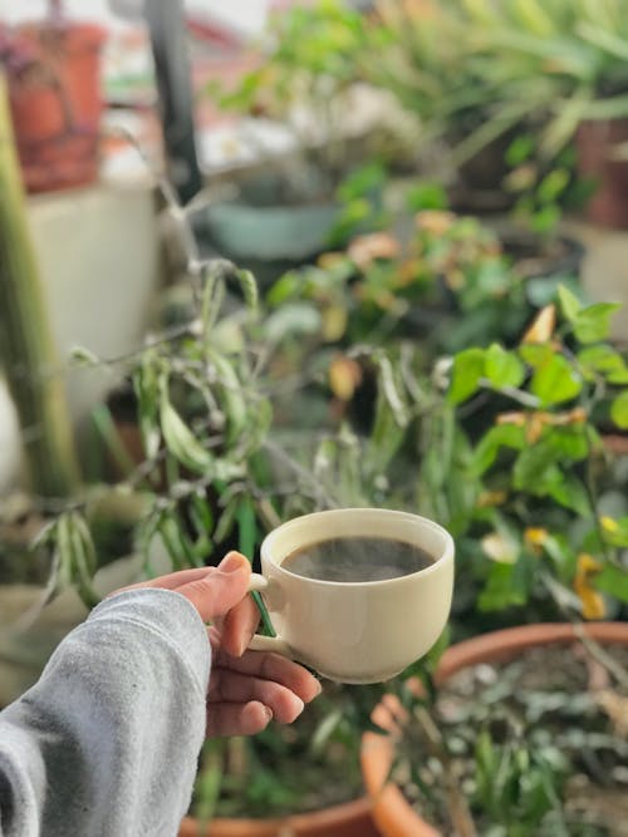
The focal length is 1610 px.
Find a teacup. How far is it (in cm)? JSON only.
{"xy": [353, 606], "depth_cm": 78.9}
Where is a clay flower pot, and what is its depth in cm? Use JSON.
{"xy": [58, 106], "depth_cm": 193.4}
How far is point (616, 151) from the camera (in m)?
2.033
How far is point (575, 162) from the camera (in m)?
2.153
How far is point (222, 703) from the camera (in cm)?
81.7
